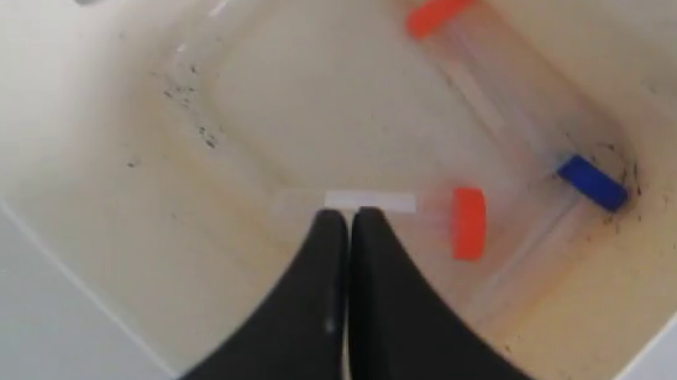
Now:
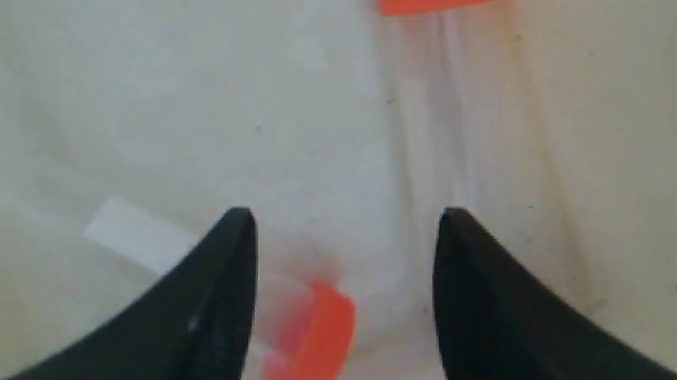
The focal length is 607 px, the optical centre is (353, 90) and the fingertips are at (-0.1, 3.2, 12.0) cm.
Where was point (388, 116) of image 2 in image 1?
[452, 91]
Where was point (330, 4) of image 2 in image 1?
[388, 47]
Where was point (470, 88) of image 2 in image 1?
[489, 55]
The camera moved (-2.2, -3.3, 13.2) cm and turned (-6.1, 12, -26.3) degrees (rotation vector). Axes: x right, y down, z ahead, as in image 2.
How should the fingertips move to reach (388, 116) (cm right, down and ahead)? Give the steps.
Same point in image 1: (452, 91)
Lens distortion: small
Corrected for the turn = (452, 91) rotated by (6.1, -12, 26.3) degrees = (332, 43)
Shift in y = 43 - 116 = -73 px
Pixels from centre = 43 - 90 = -47 px
Depth = (focal length · move down - pixels from centre · move ahead) / shift = (607 · (-3.3) - (-47) · 13.2) / (-73) = (-2003.1 - (-620.4)) / (-73) = -1382.7 / (-73) = 18.9 cm
Right of the camera = (x - centre x) · depth / focal length = (388 - 353) · 18.9 / 607 = 1.1 cm
Down from the camera = (y - centre y) · depth / focal length = (116 - 90) · 18.9 / 607 = 0.8 cm
Offset = (right, down, depth) - fingertips = (1.1, 0.8, 18.9) - (-0.1, 3.2, 12.0) = (1.2, -2.4, 6.9) cm
Between the fingers? no
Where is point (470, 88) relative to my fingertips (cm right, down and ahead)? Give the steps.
Same point in image 1: (489, 55)
Lens distortion: small
Corrected for the turn = (489, 55) rotated by (6.1, -12, 26.3) degrees = (380, 28)
Shift in x = 380 - 470 = -90 px
Pixels from centre = 380 - 353 = 27 px
Depth = (focal length · move right - pixels from centre · move ahead) / shift = (607 · (-2.2) - 27 · 13.2) / (-90) = (-1335.4 - 356.4) / (-90) = -1691.8 / (-90) = 18.8 cm
Right of the camera = (x - centre x) · depth / focal length = (470 - 353) · 18.8 / 607 = 3.6 cm
Down from the camera = (y - centre y) · depth / focal length = (88 - 90) · 18.8 / 607 = -0.1 cm
Offset = (right, down, depth) - fingertips = (3.6, -0.1, 18.8) - (-0.1, 3.2, 12.0) = (3.7, -3.3, 6.8) cm
Between the fingers? no
